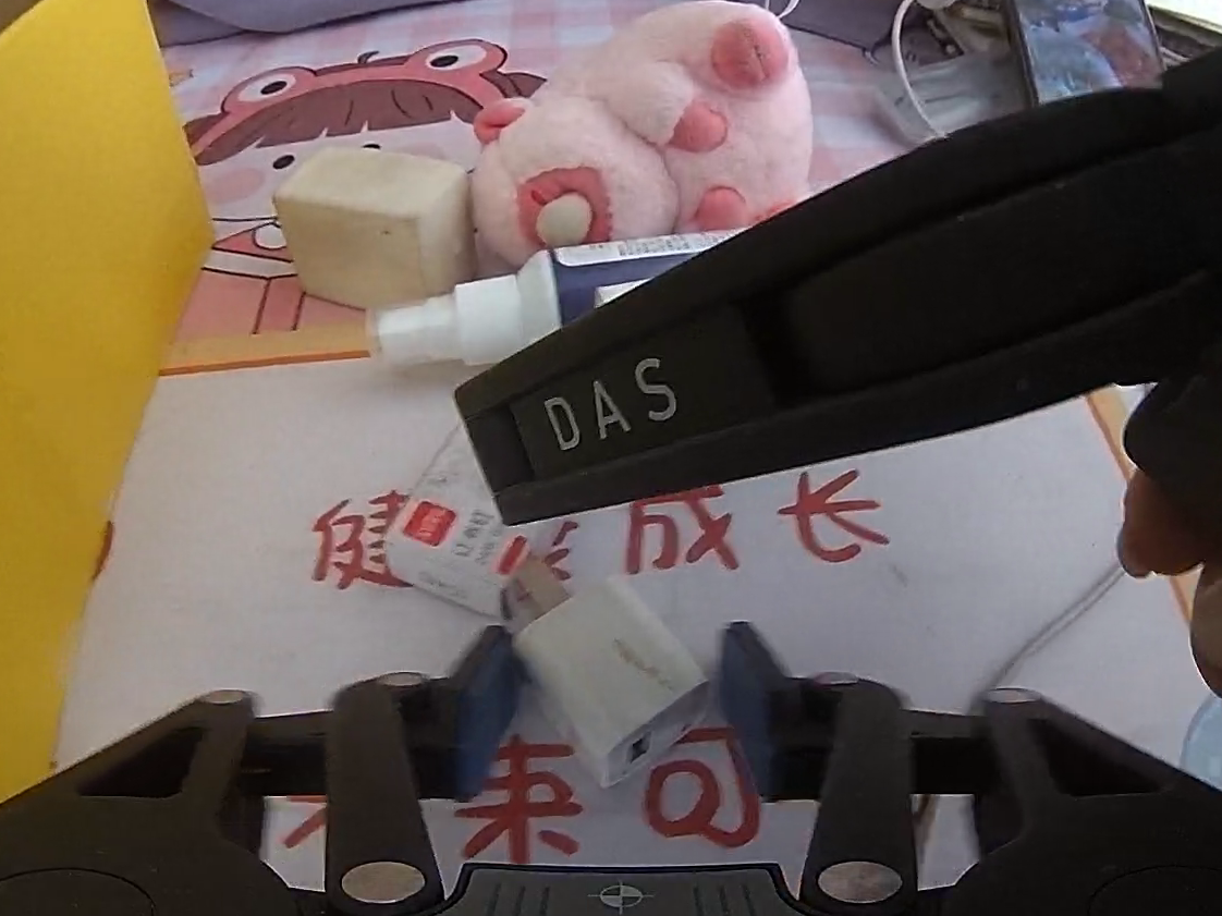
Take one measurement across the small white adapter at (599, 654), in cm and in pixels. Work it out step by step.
True size: about 2.4 cm
Opposite edges: (542, 698), (652, 614)
Size in pixels = sqrt((652 - 542)^2 + (698 - 614)^2) = 138 px
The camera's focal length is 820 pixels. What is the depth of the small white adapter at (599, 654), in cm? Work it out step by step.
Distance = focal length * true size / size in pixels = 820 * 2.4 / 138 = 14.3 cm
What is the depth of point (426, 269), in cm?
21.6
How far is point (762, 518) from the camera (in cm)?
19.1
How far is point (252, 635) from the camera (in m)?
0.17
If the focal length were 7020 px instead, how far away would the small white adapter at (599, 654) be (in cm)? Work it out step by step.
Distance = focal length * true size / size in pixels = 7020 * 2.4 / 138 = 122.1 cm
